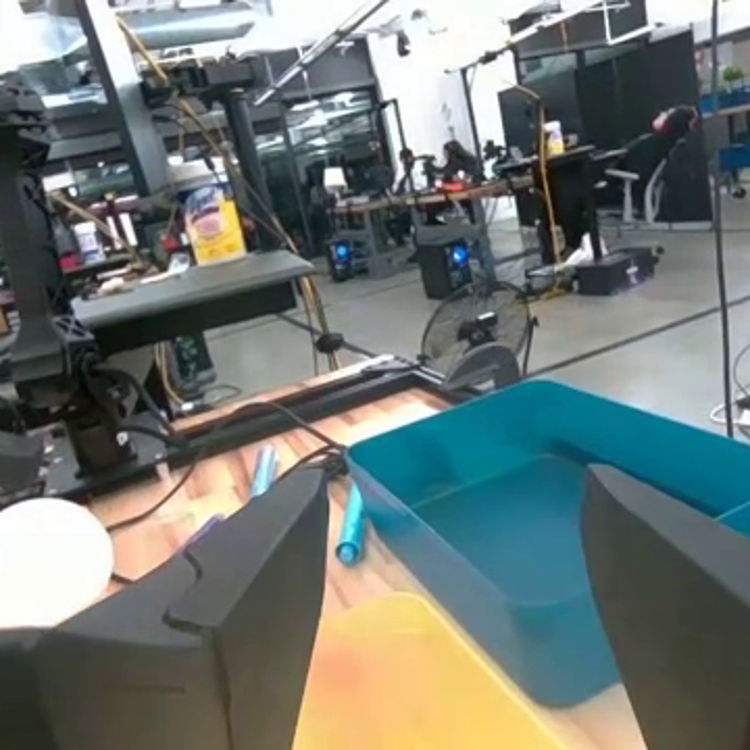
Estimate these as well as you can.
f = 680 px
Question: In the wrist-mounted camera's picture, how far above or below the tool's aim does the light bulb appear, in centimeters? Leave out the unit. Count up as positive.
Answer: -11.6

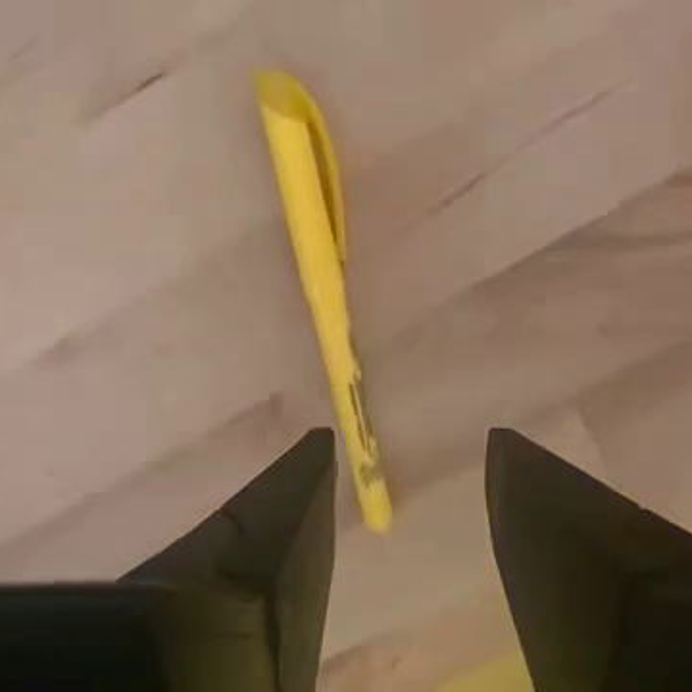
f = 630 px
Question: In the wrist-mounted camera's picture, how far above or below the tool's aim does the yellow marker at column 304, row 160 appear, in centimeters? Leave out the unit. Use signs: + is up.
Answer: +4.5

